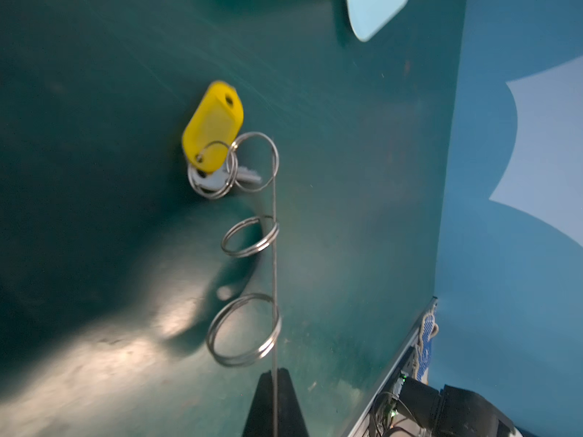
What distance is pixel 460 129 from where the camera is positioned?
577 millimetres

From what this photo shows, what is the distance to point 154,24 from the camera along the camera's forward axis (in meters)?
0.107

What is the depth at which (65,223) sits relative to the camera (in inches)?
3.33

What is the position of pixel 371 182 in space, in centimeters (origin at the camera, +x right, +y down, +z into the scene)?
(8.7, -3.4, 28.6)

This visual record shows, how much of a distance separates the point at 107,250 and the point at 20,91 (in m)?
0.055

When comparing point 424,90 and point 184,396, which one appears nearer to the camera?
point 184,396

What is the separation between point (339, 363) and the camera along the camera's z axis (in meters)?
0.271

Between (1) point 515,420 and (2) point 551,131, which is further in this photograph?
(1) point 515,420

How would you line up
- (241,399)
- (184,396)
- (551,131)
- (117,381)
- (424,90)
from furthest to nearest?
(551,131)
(424,90)
(241,399)
(184,396)
(117,381)

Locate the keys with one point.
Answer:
(213, 151)

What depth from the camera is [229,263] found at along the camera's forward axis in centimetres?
14.3

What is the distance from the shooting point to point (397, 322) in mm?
428

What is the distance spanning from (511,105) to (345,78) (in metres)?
0.498

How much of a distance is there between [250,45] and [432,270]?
1.972 ft

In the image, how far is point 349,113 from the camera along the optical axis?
0.771ft

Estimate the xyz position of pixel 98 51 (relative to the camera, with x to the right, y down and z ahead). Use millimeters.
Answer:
(-72, -58, 92)

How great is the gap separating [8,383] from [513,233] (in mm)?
748

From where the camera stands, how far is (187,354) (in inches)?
4.94
